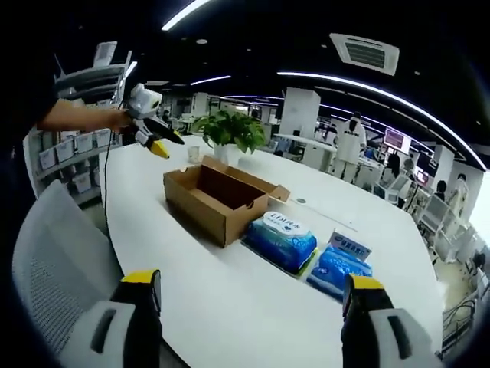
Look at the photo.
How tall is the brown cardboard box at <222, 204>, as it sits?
91 millimetres

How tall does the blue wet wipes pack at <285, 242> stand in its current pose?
70 millimetres

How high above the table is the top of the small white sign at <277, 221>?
70 millimetres

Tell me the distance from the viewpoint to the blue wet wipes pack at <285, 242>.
309 millimetres

